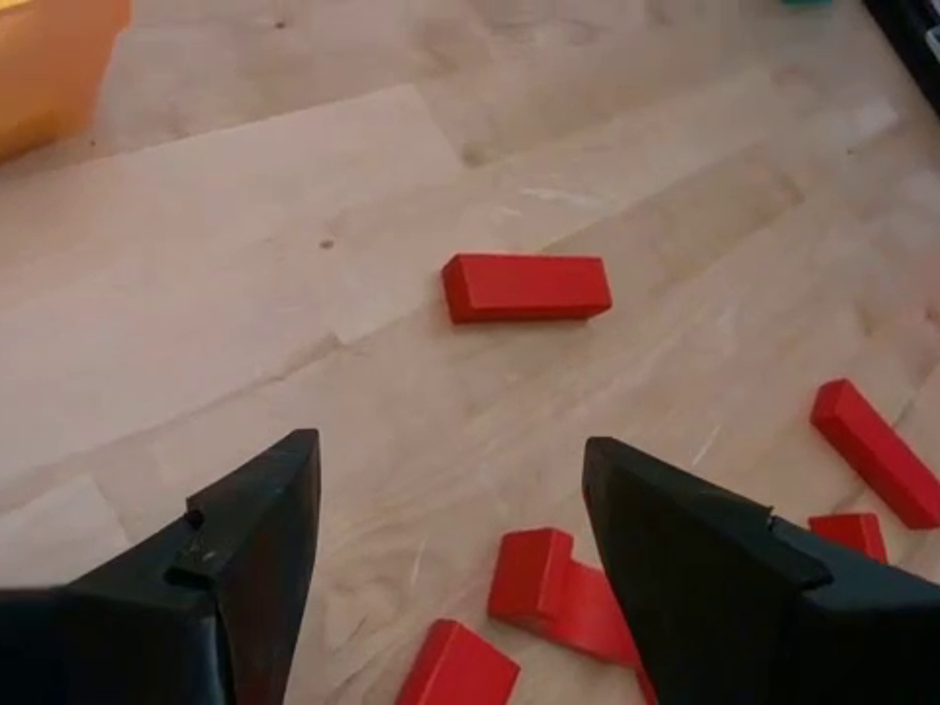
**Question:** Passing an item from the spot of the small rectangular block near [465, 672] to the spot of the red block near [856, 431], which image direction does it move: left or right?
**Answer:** right

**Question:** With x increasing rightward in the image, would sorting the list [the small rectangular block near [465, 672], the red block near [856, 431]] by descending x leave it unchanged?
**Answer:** no

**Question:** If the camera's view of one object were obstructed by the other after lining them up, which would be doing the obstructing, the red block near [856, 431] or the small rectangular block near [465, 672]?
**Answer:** the small rectangular block

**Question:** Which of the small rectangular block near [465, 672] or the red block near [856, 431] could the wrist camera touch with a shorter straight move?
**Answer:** the small rectangular block

